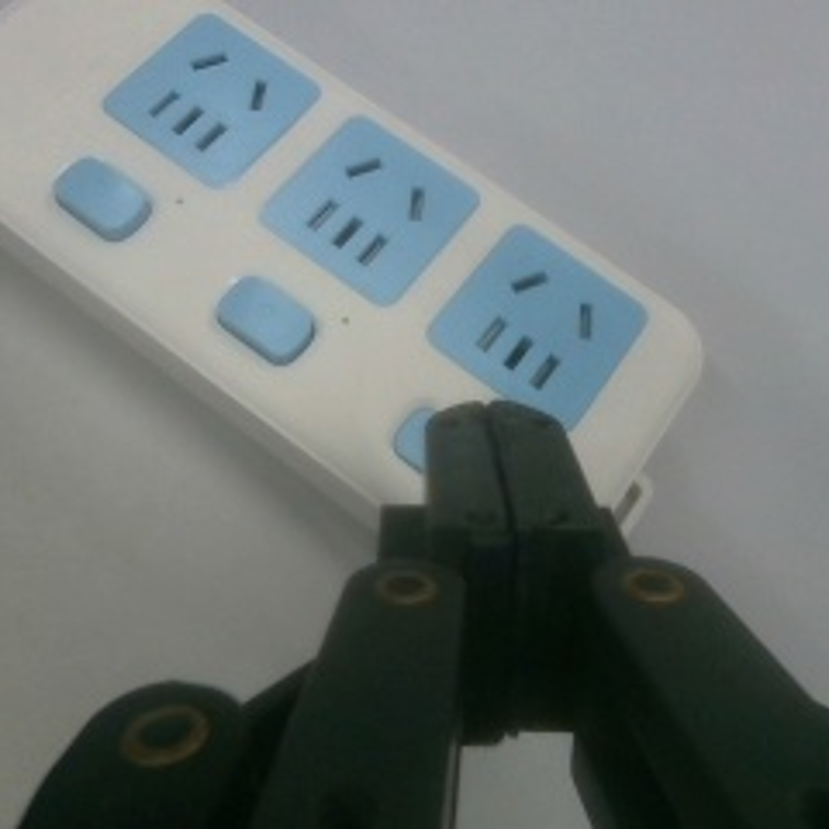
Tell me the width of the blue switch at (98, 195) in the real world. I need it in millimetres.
12mm

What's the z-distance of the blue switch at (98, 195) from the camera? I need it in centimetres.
14.7cm

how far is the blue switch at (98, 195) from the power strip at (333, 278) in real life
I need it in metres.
0.049m

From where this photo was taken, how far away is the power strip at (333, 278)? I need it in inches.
5.8in

